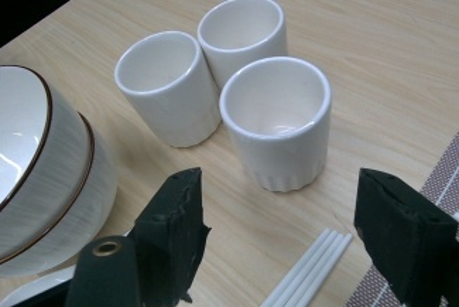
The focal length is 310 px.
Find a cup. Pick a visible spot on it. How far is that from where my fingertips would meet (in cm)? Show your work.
Where the fingertips would meet: pixel (276, 187), depth ~ 11.2 cm
Cup: pixel (276, 120), depth ~ 22.5 cm
Forward = object depth - fingertip depth = 22.5 - 11.2 = 11.3 cm
Right of the fingertips ~ 0.9 cm
Down from the fingertips ~ -4.2 cm
Straight-line distance = sqrt(forward**2 + right**2 + down**2) = sqrt(11.3**2 + 0.9**2 + (-4.2)**2) = 12.1 cm
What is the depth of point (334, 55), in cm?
27.7
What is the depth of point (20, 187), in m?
0.139
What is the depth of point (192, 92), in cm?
20.5
